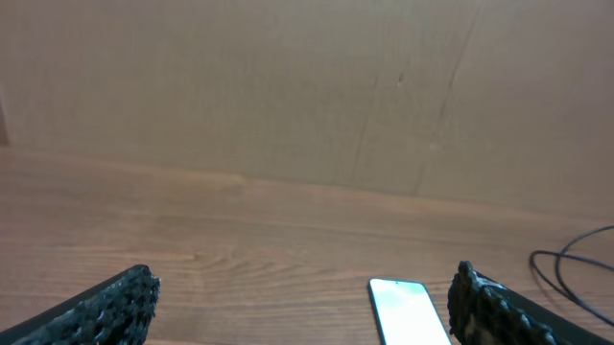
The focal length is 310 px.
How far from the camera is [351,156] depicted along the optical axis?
633mm

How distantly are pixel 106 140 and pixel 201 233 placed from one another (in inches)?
12.51

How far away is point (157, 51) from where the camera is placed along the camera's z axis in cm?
53.8

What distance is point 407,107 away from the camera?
59.9 cm

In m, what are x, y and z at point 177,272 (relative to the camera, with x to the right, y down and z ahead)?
(-0.156, 0.119, 0.370)

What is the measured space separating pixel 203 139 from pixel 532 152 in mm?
674

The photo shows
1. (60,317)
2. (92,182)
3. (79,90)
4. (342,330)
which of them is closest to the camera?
(60,317)

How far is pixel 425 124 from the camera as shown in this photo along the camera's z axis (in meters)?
0.61

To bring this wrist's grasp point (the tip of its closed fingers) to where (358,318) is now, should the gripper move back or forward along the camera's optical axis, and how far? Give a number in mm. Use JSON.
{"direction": "forward", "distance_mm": 254}

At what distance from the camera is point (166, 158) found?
0.61m

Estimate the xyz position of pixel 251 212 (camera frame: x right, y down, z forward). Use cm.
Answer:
(-9.2, 6.4, 51.2)

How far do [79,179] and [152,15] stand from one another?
302mm

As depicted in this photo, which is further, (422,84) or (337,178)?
(337,178)

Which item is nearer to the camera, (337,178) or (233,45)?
(233,45)

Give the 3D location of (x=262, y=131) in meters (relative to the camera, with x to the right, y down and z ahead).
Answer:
(-0.088, -0.080, 0.604)

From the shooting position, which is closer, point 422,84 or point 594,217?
point 422,84

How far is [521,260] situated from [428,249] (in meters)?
0.16

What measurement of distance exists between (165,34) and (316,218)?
0.40 metres

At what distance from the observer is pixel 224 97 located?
0.57m

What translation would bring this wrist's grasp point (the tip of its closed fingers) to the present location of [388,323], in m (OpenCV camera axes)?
(0.089, 0.132, 0.246)

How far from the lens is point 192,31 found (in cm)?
52.9

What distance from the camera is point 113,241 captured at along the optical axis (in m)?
0.40

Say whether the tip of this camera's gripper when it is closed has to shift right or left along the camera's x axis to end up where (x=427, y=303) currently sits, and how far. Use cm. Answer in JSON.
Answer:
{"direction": "right", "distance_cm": 14.5}

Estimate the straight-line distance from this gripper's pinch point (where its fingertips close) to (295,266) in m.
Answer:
0.33

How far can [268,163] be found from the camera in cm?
63.1

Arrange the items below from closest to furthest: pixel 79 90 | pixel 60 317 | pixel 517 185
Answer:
1. pixel 60 317
2. pixel 79 90
3. pixel 517 185

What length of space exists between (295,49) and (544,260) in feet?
1.82
